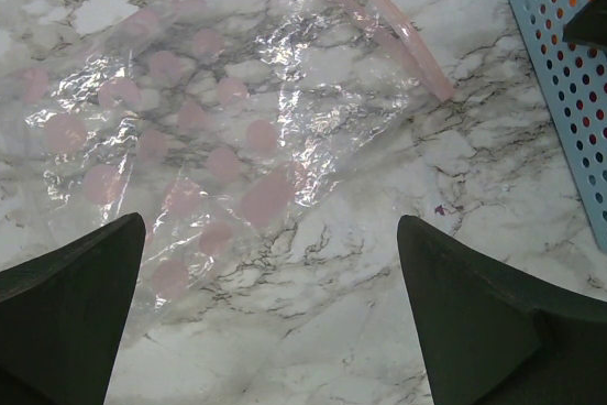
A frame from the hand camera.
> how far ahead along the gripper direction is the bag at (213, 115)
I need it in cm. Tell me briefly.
Roughly 19 centimetres ahead of the tips.
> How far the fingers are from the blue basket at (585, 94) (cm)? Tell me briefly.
The gap is 31 centimetres.
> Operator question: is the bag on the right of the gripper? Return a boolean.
False
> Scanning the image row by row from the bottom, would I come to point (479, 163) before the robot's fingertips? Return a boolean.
False.
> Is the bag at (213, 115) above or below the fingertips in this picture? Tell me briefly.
In the picture, the bag at (213, 115) is above the fingertips.
